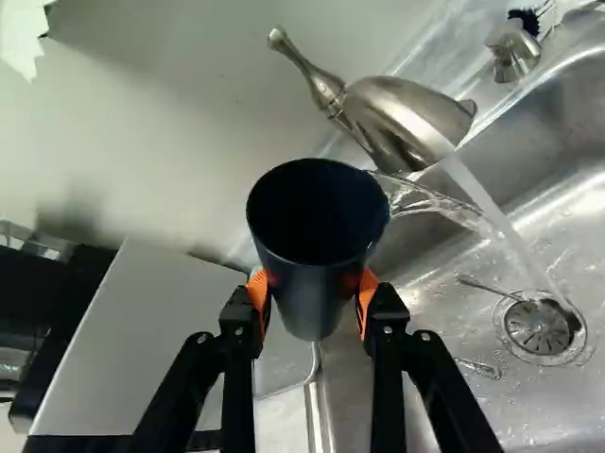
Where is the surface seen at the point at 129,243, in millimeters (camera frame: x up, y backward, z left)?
(-17, -484, 389)

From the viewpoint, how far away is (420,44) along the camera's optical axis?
0.346m

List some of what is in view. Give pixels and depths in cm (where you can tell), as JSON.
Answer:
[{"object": "dark cup", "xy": [312, 316]}, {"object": "metal faucet", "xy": [406, 124], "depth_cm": 14.8}]

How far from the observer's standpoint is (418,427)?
0.393 meters

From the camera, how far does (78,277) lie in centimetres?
40.8

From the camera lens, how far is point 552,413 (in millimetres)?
297

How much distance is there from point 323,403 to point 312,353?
0.070 meters

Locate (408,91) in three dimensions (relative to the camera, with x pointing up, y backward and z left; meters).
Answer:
(0.094, -0.146, -0.064)

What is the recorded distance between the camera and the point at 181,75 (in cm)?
35.5

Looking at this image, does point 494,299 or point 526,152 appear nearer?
point 526,152

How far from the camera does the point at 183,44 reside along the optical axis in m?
0.328

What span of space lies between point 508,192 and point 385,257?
9.34 inches

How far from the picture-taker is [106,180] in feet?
1.519

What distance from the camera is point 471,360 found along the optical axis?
1.280 feet

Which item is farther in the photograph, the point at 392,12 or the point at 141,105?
the point at 141,105

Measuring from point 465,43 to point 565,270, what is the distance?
385 millimetres

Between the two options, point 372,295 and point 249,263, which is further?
point 249,263

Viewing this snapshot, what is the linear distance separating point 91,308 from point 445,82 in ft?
2.345
